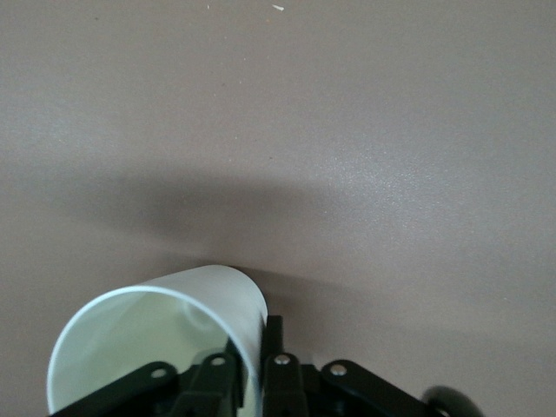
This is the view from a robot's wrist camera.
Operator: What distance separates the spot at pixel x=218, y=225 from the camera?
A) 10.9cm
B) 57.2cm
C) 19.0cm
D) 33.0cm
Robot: C
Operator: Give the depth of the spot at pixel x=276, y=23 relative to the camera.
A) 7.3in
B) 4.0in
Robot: A
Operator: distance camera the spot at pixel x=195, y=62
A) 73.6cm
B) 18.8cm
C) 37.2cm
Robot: B
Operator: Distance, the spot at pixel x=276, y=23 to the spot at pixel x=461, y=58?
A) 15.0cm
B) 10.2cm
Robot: B
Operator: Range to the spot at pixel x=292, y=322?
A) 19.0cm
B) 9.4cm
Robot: A
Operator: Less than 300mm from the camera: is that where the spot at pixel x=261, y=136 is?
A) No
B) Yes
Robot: B
